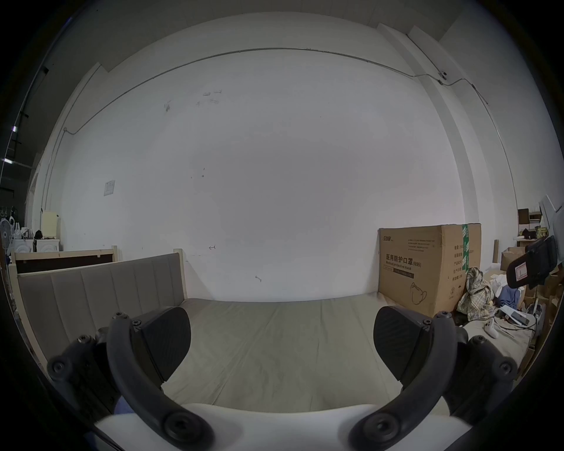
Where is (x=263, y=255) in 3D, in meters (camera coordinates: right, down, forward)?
(-0.130, 0.201, 1.140)

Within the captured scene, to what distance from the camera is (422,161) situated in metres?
1.15

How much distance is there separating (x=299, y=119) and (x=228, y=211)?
0.94m

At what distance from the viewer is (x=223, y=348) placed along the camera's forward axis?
0.55 metres

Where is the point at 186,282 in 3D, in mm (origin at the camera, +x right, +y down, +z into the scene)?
(-754, 446, 1127)

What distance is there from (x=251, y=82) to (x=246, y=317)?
1965mm

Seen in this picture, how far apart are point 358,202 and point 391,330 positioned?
4.030 feet

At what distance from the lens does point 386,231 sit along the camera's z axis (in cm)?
107.1

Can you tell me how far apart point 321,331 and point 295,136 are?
4.279 ft

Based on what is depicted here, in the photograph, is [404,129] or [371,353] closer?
[371,353]

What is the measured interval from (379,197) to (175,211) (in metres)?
1.62

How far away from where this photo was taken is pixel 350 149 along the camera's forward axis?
1.17 metres

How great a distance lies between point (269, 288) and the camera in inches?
44.48

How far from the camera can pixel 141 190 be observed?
1.16m

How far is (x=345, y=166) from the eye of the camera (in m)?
1.16

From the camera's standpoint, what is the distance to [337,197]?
1155 mm

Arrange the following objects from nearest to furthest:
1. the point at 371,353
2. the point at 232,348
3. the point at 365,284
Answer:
the point at 371,353 < the point at 232,348 < the point at 365,284

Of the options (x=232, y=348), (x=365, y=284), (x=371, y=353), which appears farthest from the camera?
(x=365, y=284)

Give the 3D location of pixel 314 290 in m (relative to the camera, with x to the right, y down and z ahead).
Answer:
(0.231, 0.462, 1.128)

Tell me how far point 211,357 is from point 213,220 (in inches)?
35.52

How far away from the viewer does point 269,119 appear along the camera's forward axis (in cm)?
118.8

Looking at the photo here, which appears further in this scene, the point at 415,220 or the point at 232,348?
the point at 415,220

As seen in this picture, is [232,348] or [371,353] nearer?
[371,353]
